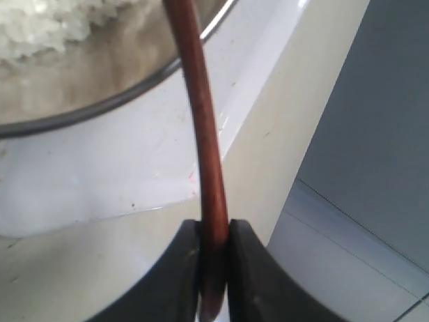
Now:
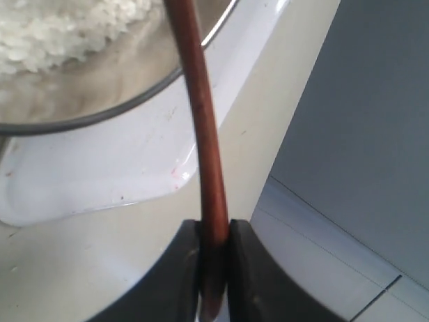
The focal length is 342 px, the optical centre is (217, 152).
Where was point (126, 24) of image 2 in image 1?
[116, 8]
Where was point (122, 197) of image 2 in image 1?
[133, 204]
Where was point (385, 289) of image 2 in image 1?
[421, 300]
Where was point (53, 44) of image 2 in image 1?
[19, 30]
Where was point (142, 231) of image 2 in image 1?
[158, 239]
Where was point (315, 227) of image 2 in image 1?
[344, 233]
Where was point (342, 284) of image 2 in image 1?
[374, 293]
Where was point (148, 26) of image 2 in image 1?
[144, 11]
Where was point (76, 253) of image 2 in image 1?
[86, 263]
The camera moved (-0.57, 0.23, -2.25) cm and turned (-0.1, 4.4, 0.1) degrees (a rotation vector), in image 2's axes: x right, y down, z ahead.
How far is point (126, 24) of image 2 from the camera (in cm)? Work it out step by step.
Same point in image 1: (116, 8)
Lens distortion: small
Without the rotation = (116, 8) rotated by (0.1, -4.4, -0.1) degrees = (86, 4)
Shift in x = 86 - 126 = -40 px
Pixels from centre = 86 - 217 = -131 px
Depth = (focal length * move right - pixels from centre * move ahead) / shift = (342 * (-0.57) - (-131) * (-2.25)) / (-40) = (-194.94 - 294.75) / (-40) = -489.69 / (-40) = 12.2 cm
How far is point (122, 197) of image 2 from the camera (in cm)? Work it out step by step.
Same point in image 1: (133, 204)
Lens distortion: small
Without the rotation = (133, 204) rotated by (0.1, -4.4, -0.1) degrees = (105, 205)
Shift in x = 105 - 122 = -17 px
Pixels from centre = 105 - 217 = -112 px
Depth = (focal length * move right - pixels from centre * move ahead) / shift = (342 * (-0.57) - (-112) * (-2.25)) / (-17) = (-194.94 - 252) / (-17) = -446.94 / (-17) = 26.3 cm
